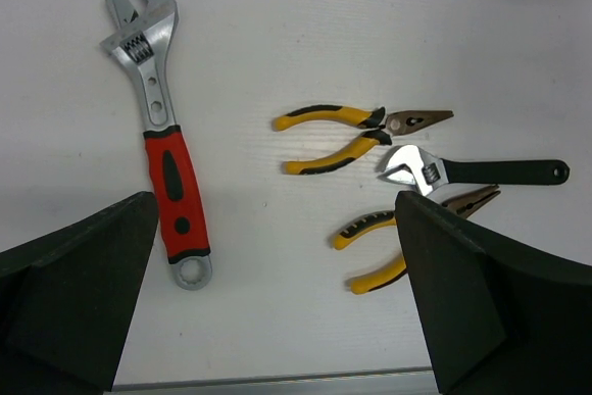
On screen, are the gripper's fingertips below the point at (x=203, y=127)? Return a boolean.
true
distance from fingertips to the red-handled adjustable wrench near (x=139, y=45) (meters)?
0.223 m
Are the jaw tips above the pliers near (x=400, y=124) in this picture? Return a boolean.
false
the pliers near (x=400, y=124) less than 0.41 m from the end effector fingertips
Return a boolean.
true
